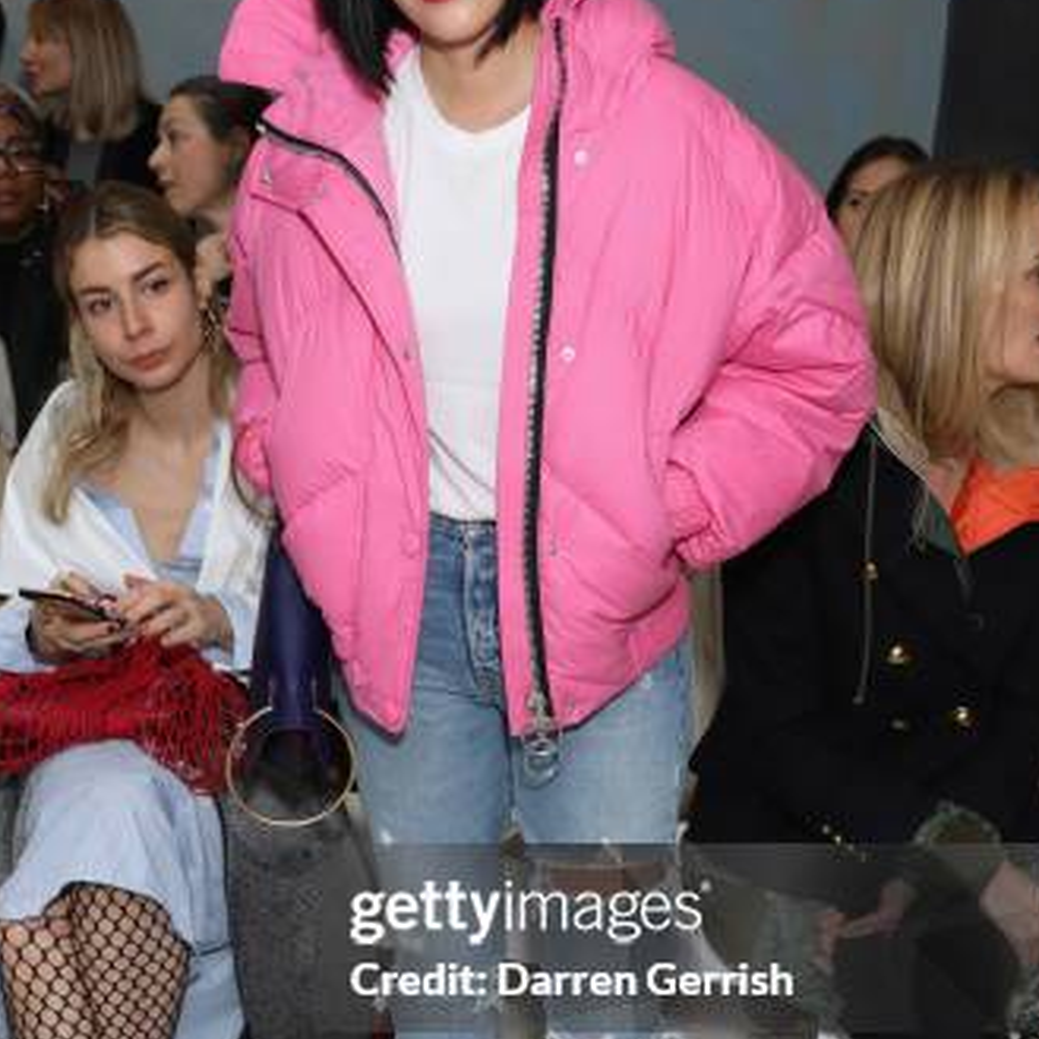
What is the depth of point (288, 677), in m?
1.868
